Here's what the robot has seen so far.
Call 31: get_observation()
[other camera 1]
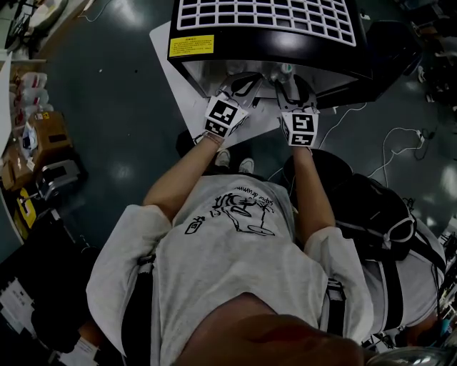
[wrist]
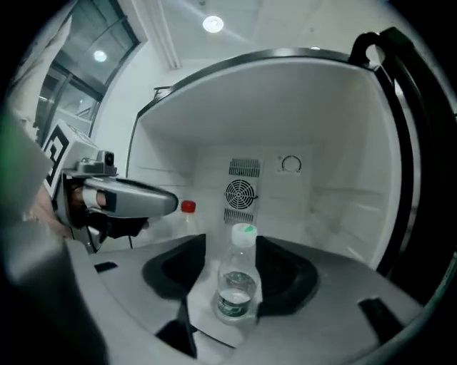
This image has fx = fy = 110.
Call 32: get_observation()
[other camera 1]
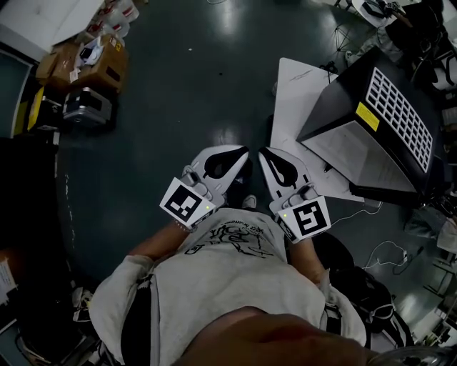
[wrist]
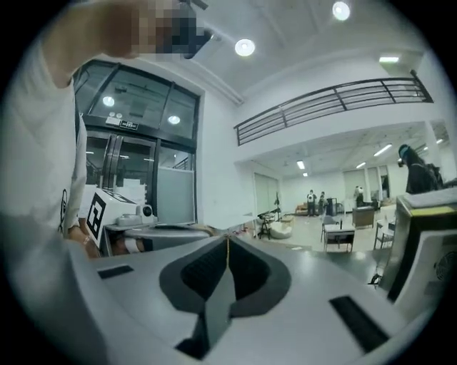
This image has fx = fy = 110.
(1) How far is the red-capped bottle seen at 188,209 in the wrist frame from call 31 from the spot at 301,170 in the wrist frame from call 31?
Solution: 26.8 cm
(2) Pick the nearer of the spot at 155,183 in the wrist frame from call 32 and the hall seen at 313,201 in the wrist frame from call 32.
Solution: the spot at 155,183 in the wrist frame from call 32
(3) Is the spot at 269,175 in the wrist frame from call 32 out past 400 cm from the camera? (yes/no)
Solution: yes
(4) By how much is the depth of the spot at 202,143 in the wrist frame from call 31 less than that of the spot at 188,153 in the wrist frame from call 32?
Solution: 238.8 cm
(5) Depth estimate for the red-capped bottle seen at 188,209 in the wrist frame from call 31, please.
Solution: 21.5 cm
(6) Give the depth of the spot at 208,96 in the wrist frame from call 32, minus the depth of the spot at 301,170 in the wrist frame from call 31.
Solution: 268.0 cm
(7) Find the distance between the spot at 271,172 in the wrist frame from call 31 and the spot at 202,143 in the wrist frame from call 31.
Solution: 21.5 cm
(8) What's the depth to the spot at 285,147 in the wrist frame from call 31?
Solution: 23.8 cm
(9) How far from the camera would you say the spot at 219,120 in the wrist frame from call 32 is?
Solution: 314.8 cm
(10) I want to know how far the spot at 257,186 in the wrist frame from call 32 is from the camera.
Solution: 464.6 cm
